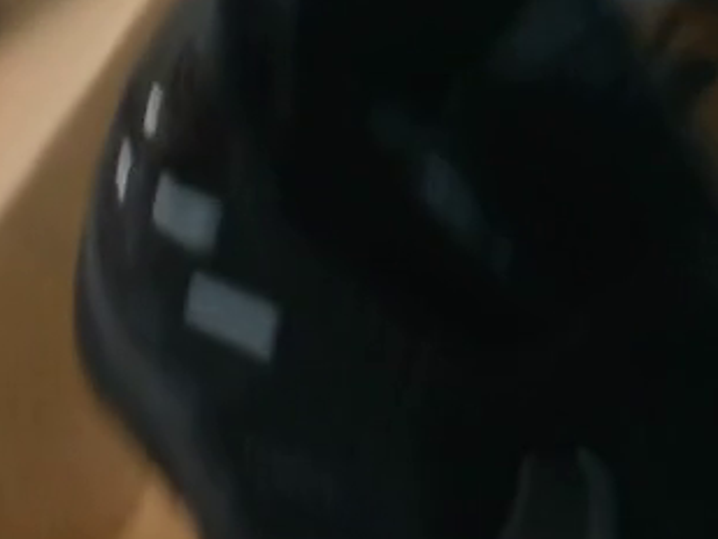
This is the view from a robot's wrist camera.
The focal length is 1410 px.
Question: Is the spot at column 328, row 84 or the spot at column 31, row 286 the nearer one?
(A) the spot at column 31, row 286
(B) the spot at column 328, row 84
Answer: B

Question: Does the gap between the lens and the spot at column 45, row 530 exceed 20 cm?
(A) Yes
(B) No
Answer: A

Question: Kindly provide the distance between the spot at column 22, row 423 and the spot at column 589, row 486.
(A) 56.8 cm
(B) 148.1 cm
(C) 91.8 cm
(D) 35.2 cm
Answer: D

Question: Check whether the distance from the camera to the spot at column 22, row 423 is below 50 cm.
(A) Yes
(B) No
Answer: A

Question: Say the depth of the spot at column 589, row 486.
(A) 10.2 cm
(B) 15.5 cm
Answer: A

